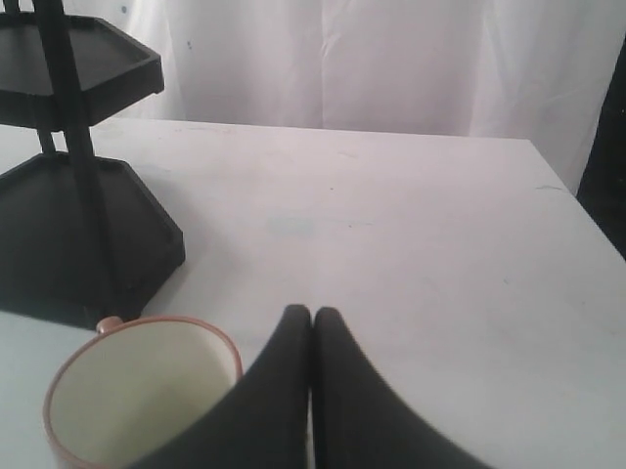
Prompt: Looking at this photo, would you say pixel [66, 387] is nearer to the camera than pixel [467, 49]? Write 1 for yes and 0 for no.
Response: 1

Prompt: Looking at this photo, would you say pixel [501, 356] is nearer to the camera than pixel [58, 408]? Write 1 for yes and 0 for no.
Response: 0

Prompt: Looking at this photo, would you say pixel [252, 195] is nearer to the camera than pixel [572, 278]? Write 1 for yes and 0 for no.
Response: 0

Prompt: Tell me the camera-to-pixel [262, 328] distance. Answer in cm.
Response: about 35.8 cm

